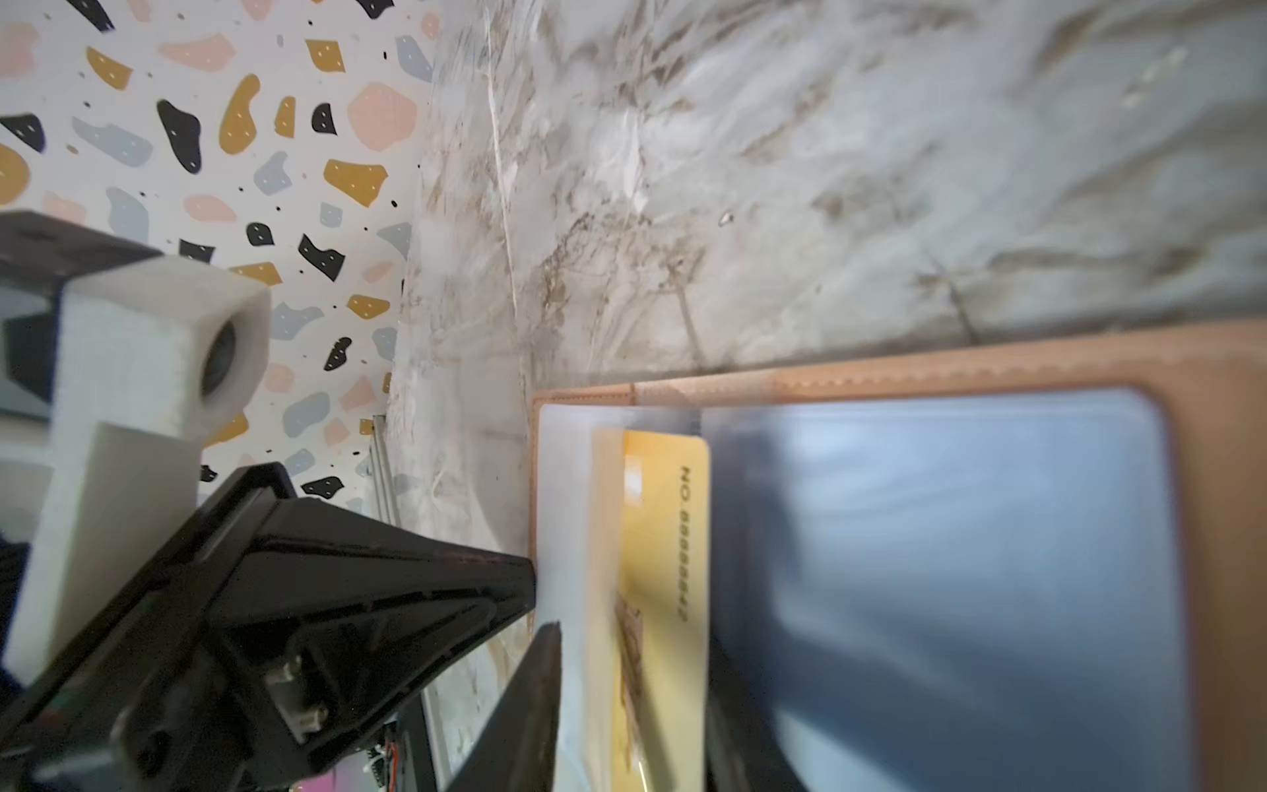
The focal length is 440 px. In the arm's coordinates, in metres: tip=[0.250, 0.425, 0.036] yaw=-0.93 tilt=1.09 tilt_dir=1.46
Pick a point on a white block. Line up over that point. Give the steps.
White block: pixel (151, 358)
Spot straight below the gripper: (627, 646)
Gap right in the image ≈ -0.026 m
Gap up in the image ≈ 0.052 m
Image right, in the arm's axes = (cos(yaw), sin(yaw)) = (cos(-0.93), sin(-0.93)) = (0.598, -0.802)
Image up, in the arm's axes = (-sin(yaw), cos(yaw)) = (0.802, 0.598)
Move = gap right * image right + gap up * image up = -0.026 * (0.598, -0.802) + 0.052 * (0.802, 0.598) = (0.026, 0.052) m
Target = tip + move = (0.250, 0.425) + (0.026, 0.052) = (0.276, 0.477) m
Distance to move = sqrt(0.026^2 + 0.052^2) = 0.058 m
Lined up to begin with (within 0.02 m)? 0.058 >= 0.02, so no
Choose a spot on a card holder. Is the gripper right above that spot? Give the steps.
Card holder: pixel (959, 368)
Spot straight below the gripper: (627, 646)
Gap right in the image ≈ 0.061 m
Gap up in the image ≈ 0.048 m
Image right, in the arm's axes = (cos(yaw), sin(yaw)) = (cos(-0.93), sin(-0.93)) = (0.598, -0.802)
Image up, in the arm's axes = (-sin(yaw), cos(yaw)) = (0.802, 0.598)
Move = gap right * image right + gap up * image up = 0.061 * (0.598, -0.802) + 0.048 * (0.802, 0.598) = (0.075, -0.020) m
Target = tip + move = (0.250, 0.425) + (0.075, -0.020) = (0.325, 0.405) m
Distance to move = sqrt(0.075^2 + (-0.020)^2) = 0.078 m
Lined up (within 0.02 m)? 0.078 >= 0.02, so no
